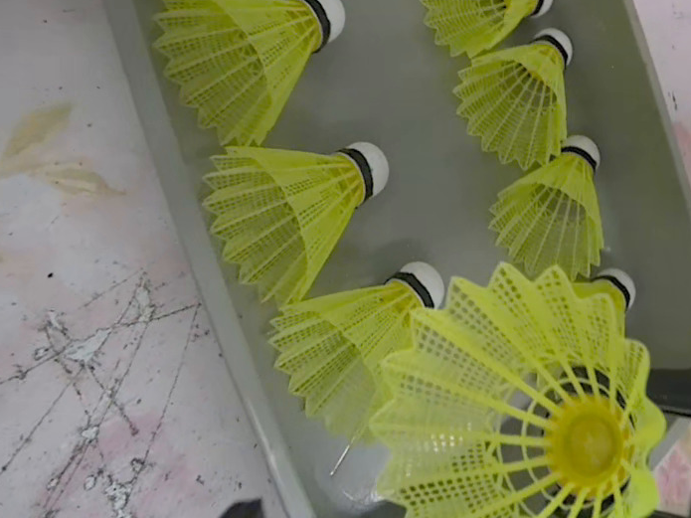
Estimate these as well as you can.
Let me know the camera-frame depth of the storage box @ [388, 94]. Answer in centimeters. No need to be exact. Around 34 centimeters
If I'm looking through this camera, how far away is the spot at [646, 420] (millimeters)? Around 158 millimeters
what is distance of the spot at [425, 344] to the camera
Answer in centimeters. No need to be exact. Around 17 centimeters
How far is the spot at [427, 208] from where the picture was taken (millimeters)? Around 351 millimeters
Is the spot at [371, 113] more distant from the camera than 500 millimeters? No
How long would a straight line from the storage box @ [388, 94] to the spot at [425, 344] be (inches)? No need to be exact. Around 8 inches
